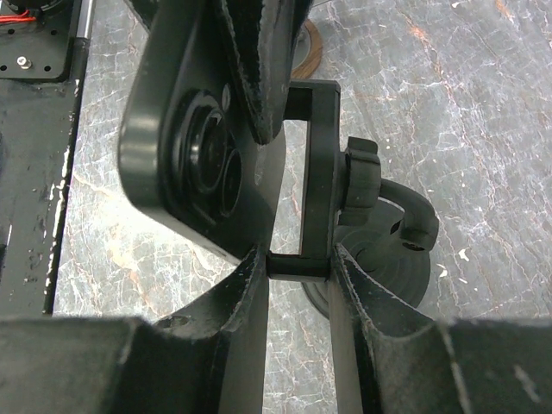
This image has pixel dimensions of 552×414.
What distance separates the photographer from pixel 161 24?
0.063m

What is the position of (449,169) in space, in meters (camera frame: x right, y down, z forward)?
(0.163, -0.035, 0.337)

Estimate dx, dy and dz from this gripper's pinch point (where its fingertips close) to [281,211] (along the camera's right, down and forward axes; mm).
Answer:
(-4, -13, 184)

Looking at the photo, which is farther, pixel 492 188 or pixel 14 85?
pixel 14 85

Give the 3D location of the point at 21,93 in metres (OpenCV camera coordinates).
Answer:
(-0.238, -0.107, 0.368)

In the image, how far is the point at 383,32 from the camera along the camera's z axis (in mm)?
376

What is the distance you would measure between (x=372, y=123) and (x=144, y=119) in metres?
0.321

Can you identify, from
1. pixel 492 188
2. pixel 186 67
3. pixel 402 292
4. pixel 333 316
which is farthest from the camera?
pixel 492 188

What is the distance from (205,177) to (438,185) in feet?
1.018

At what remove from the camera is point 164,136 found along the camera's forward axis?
5.9cm

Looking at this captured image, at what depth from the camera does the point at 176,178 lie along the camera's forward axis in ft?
0.208

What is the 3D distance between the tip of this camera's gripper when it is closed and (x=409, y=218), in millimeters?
51

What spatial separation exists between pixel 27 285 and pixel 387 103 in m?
0.359

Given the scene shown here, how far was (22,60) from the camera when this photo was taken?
0.368 m

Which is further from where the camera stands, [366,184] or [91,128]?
[91,128]

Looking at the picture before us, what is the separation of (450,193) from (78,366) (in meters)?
0.348

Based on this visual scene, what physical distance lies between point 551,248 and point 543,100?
0.150 metres

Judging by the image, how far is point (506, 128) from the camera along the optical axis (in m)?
0.345

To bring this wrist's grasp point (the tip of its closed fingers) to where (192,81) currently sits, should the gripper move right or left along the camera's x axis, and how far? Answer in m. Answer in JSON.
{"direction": "left", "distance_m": 0.024}

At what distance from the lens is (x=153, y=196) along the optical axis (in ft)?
0.203

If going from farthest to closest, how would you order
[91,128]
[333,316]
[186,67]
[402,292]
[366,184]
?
[91,128] > [402,292] > [366,184] > [333,316] > [186,67]

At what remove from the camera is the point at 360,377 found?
0.210 feet

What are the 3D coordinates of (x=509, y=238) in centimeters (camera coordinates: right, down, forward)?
(21.0, 2.8, 31.9)

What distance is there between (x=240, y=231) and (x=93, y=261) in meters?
0.263

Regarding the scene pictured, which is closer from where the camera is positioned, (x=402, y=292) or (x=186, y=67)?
(x=186, y=67)

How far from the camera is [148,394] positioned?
0.039m

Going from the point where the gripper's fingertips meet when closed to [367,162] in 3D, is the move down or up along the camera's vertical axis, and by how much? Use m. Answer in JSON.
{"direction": "up", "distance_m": 0.034}
